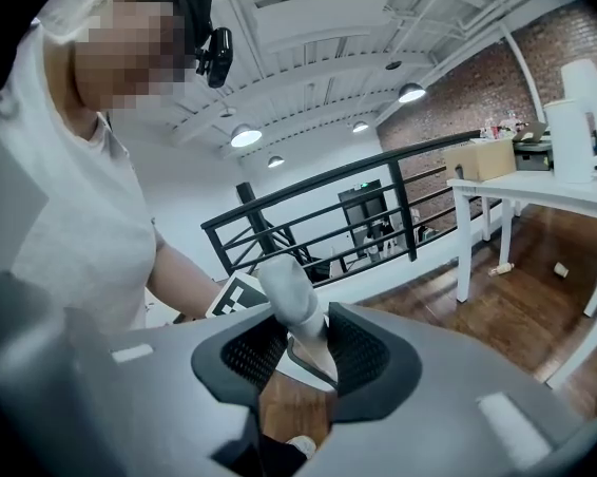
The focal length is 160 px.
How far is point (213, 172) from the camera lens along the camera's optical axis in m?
3.621

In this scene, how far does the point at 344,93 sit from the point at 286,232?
156.97 inches

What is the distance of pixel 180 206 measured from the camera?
2399mm

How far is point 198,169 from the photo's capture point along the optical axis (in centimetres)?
304.0

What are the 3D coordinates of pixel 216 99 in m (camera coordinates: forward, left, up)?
(2.053, 1.492, 2.393)

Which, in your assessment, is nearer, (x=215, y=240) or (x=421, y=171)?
(x=215, y=240)

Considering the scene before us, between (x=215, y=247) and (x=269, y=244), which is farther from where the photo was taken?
(x=269, y=244)

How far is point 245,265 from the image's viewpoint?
1.206 meters

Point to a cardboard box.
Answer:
[479, 158]

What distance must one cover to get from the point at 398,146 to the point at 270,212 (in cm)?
531.1

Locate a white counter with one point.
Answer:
[544, 194]

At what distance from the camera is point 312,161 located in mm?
5557

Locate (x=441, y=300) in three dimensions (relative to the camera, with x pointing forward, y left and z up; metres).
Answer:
(0.806, -0.932, -0.434)

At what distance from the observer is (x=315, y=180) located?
38.64 inches

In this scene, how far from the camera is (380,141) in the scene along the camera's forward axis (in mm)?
5393

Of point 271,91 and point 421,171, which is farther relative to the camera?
point 421,171

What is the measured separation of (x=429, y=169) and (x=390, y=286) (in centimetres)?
452.8

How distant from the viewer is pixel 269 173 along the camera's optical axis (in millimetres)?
5684

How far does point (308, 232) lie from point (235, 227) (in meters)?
2.997
